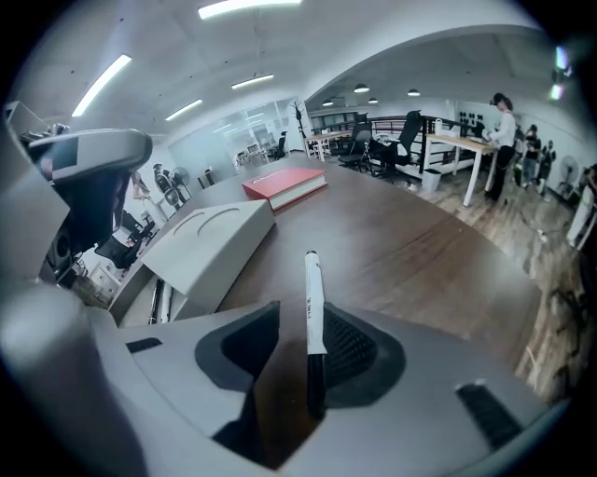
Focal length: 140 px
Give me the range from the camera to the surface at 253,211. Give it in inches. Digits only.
7.9
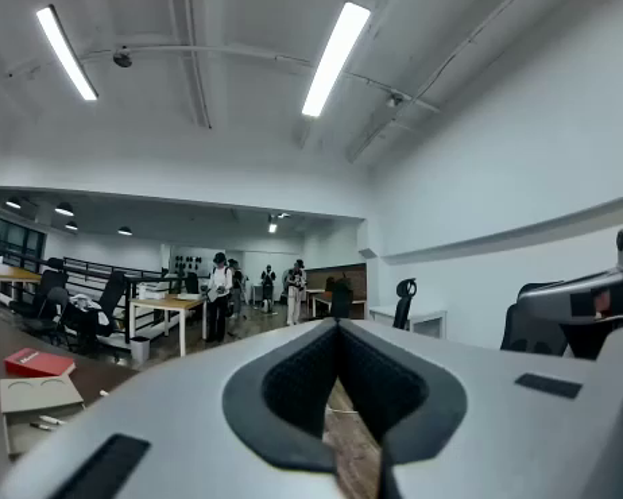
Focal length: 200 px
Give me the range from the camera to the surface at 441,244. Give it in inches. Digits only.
74.7
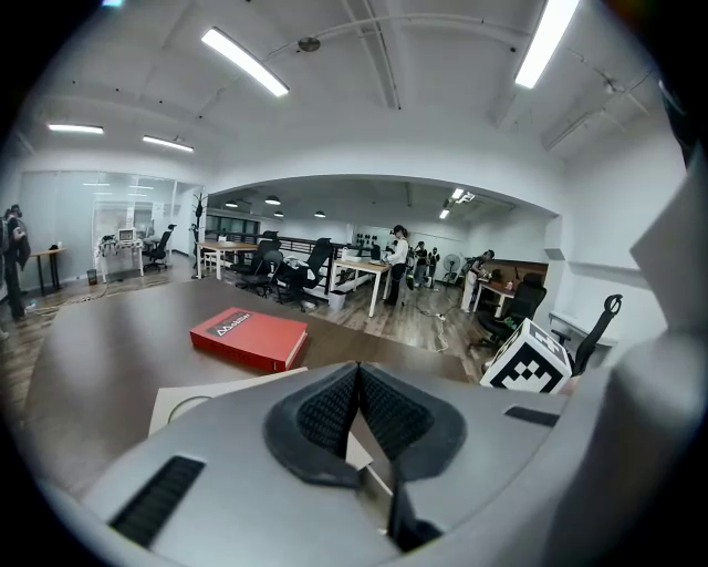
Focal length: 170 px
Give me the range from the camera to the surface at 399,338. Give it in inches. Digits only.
76.5
